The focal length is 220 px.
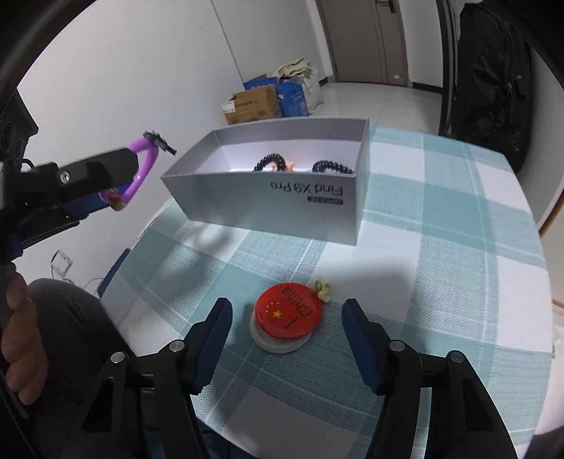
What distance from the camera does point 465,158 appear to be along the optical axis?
19.0 centimetres

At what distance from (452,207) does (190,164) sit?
0.270 meters

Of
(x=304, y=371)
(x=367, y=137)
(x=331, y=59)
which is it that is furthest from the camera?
(x=331, y=59)

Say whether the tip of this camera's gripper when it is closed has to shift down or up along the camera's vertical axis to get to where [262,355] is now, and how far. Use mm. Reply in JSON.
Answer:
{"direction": "down", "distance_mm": 33}

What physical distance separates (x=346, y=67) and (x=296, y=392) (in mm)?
2684

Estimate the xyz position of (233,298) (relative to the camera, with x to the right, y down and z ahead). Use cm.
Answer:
(-4.1, 4.0, 15.5)

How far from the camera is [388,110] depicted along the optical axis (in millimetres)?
1236

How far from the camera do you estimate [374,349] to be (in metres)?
0.072

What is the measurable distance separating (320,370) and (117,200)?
0.512ft

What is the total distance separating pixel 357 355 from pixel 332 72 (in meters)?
2.710

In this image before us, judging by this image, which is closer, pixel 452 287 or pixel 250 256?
pixel 452 287

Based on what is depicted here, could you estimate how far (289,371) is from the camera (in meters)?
0.114

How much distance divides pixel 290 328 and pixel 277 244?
76mm

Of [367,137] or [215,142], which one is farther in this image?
[215,142]

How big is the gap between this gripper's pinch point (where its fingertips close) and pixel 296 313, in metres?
0.007

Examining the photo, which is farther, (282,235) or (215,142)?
(215,142)

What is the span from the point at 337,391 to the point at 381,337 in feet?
0.166

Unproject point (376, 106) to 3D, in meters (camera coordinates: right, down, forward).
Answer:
(0.669, -1.051, 1.312)

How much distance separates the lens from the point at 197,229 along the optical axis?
0.704 feet

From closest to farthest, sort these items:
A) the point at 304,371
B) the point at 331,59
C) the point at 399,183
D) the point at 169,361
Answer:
the point at 169,361 < the point at 304,371 < the point at 399,183 < the point at 331,59

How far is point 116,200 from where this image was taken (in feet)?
0.317

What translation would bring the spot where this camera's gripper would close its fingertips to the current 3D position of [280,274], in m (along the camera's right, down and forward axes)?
(-0.007, -0.015, 0.030)

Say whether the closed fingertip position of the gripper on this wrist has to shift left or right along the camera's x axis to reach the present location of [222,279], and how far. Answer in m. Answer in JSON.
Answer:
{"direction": "left", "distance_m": 0.054}

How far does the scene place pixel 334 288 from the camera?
0.142 meters

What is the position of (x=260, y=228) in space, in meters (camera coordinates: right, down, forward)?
(-0.024, -0.014, 0.188)

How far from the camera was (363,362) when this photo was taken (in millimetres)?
75

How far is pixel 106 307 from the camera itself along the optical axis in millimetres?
179
